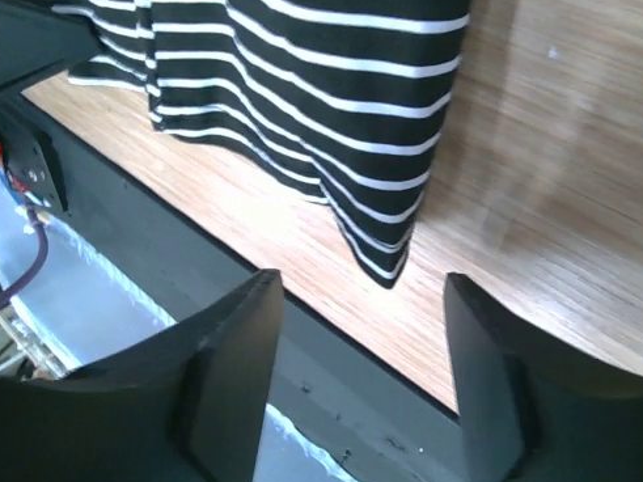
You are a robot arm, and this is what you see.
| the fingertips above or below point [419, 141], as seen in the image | Below. |
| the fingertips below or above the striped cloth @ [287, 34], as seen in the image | Below. |
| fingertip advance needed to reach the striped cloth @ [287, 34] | 0.039 metres. |
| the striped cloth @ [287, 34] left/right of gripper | Left. |
